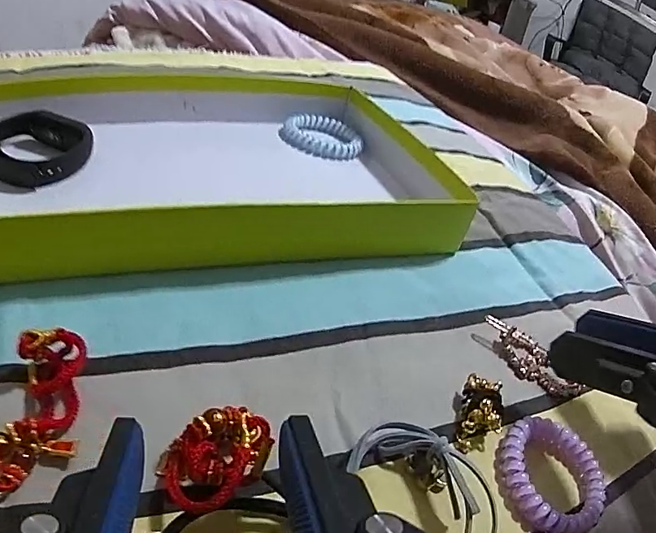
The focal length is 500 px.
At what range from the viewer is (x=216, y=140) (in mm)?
296

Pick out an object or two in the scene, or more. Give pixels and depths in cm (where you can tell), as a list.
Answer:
- lime-green tray (168, 236): 18.3 cm
- orange bead charm (18, 459): 11.4 cm
- purple coil hair tie (550, 479)
- red knot charm (52, 366): 13.8 cm
- black wristband (36, 148)
- light-blue coil hair tie (323, 138)

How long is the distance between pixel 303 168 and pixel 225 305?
128 mm

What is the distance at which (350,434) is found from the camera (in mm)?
163

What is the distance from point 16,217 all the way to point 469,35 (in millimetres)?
1378

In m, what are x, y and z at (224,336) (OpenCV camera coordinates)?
(-0.038, 0.026, 0.179)

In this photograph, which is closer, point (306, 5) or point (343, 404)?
point (343, 404)

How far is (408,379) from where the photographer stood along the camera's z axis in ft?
0.63

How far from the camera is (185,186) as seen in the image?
9.74 inches

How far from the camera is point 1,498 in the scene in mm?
106

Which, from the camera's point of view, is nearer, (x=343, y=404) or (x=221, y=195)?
(x=343, y=404)

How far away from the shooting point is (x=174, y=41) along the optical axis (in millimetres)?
637

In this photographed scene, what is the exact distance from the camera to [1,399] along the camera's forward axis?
129 mm

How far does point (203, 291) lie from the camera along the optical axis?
0.635ft

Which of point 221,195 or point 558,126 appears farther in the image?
point 558,126

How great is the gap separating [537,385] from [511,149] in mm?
477

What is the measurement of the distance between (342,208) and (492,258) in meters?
0.11

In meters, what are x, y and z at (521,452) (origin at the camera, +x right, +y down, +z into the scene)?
(0.077, 0.067, 0.171)
